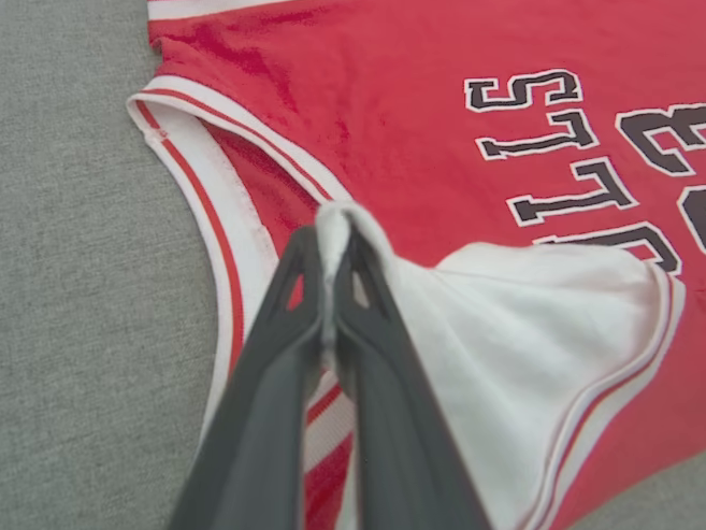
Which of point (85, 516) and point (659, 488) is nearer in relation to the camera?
point (85, 516)

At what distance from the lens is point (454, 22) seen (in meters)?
0.281

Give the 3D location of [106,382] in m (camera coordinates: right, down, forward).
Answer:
(-0.078, 0.037, 0.164)

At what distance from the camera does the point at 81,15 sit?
0.240 m

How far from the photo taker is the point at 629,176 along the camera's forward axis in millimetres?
248

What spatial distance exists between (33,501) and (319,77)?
0.631 feet

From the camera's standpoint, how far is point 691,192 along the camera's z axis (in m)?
0.252

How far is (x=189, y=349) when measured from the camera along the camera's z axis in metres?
0.174

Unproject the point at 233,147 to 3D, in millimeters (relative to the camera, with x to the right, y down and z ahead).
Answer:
(-49, -49, 208)

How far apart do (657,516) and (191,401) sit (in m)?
0.158

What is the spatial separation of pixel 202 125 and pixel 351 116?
6.6 cm

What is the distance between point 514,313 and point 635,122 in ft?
0.570

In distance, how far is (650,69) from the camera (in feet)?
0.983

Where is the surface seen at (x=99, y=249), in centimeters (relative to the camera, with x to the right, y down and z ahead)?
(-9.1, -0.5, 18.2)

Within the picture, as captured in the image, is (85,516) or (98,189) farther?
(98,189)

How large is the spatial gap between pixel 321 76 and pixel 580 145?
4.95 inches

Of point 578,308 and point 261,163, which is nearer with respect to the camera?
point 578,308

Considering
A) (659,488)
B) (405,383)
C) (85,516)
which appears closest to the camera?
(405,383)

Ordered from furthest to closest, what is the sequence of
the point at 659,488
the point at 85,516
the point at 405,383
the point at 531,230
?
the point at 531,230 > the point at 659,488 > the point at 85,516 > the point at 405,383

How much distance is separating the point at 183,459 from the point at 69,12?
222 mm

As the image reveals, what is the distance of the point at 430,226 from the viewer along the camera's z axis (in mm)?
212

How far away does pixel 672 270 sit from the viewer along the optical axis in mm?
227

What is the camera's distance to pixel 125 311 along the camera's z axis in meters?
0.174
